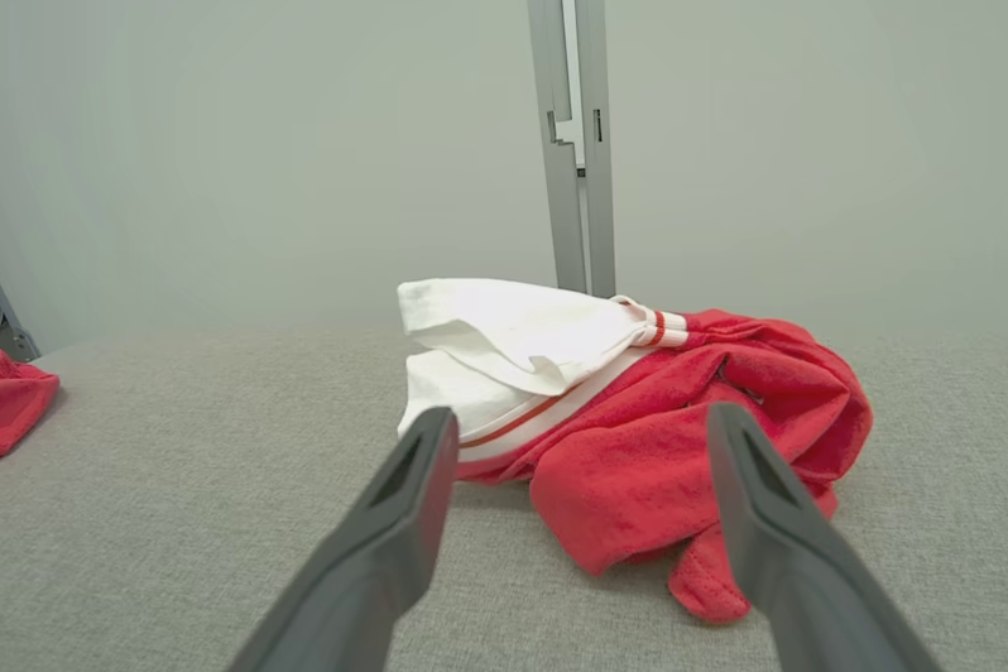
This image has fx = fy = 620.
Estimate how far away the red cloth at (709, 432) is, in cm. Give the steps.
Physical span ≈ 13.7 cm
Edges: (588, 571), (800, 328)
Span in pixels = √((800 - 588)² + (571 - 328)²) = 322 px
Distance = focal length × physical span / span in pixels = 620 × 13.7 / 322 = 26.4 cm
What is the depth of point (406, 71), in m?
0.740
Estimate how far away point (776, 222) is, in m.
0.726
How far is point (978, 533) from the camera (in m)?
0.267
